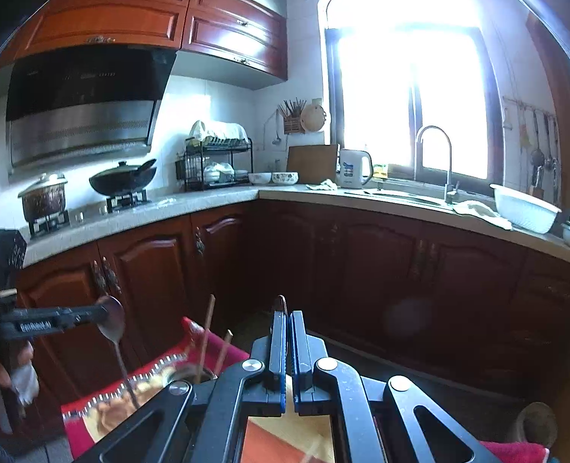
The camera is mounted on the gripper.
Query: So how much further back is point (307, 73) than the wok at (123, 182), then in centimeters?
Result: 65.8 centimetres
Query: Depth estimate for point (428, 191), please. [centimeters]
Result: 115.4 centimetres
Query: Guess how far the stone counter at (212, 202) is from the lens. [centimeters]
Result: 95.6 centimetres
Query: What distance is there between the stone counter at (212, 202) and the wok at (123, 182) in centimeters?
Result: 40.1 centimetres
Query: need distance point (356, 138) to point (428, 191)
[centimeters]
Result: 61.0 centimetres
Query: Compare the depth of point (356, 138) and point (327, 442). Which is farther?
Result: point (356, 138)
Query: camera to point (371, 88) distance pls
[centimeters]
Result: 129.1 centimetres
